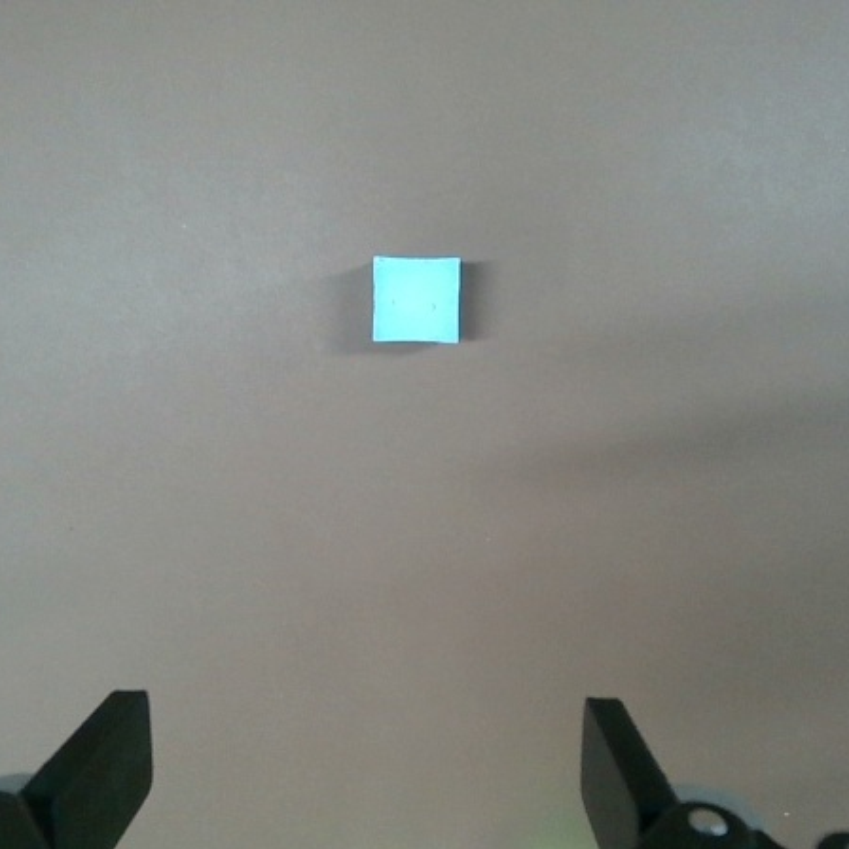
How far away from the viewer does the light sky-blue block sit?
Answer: 53.6 centimetres
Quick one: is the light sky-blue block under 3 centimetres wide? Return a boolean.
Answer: false
